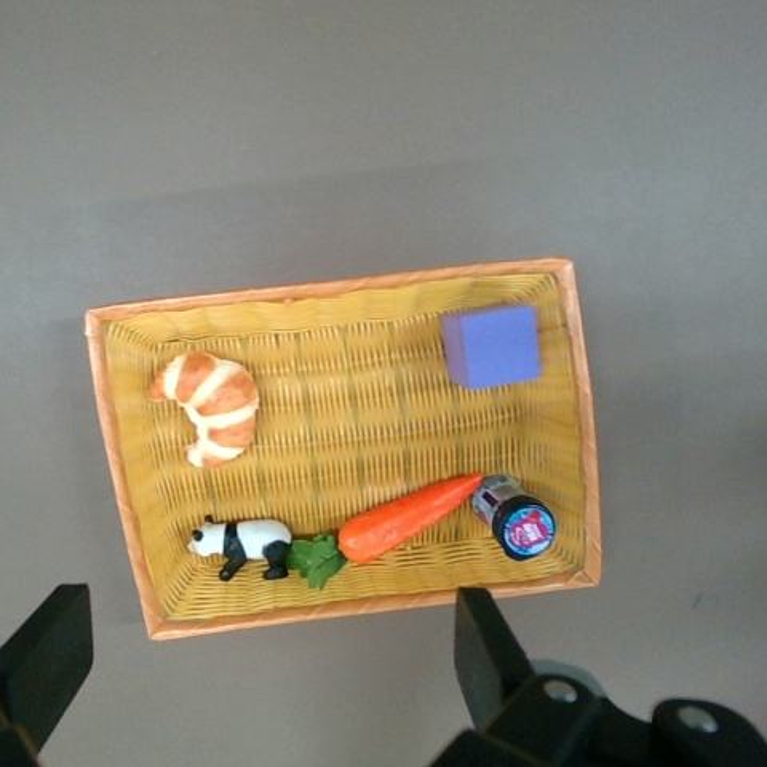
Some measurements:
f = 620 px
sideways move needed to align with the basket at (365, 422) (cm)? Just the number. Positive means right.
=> 5.8
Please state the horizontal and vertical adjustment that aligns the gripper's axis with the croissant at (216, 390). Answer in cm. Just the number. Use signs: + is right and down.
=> (-6.9, -3.1)
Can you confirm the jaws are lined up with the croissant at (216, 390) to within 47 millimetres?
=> no
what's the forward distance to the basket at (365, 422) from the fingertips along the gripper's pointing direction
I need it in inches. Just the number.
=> 16.0
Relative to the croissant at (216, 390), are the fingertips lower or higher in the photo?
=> lower
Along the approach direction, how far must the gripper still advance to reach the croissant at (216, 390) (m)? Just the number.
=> 0.352
